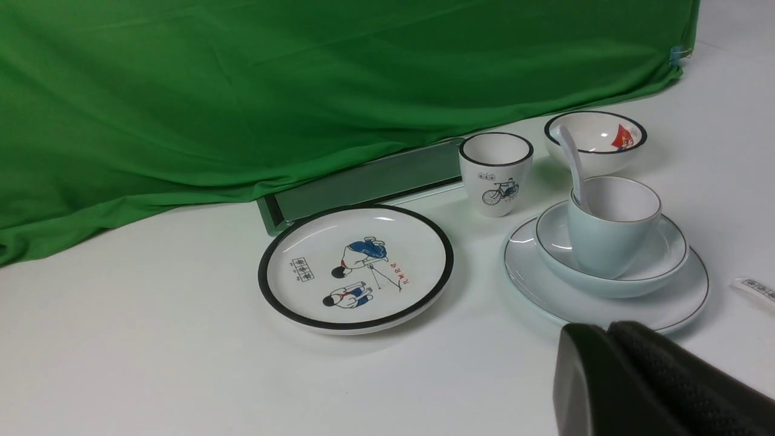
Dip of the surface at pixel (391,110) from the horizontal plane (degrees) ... 68
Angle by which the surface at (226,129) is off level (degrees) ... 88
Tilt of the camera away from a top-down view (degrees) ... 55
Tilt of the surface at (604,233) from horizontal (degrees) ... 79
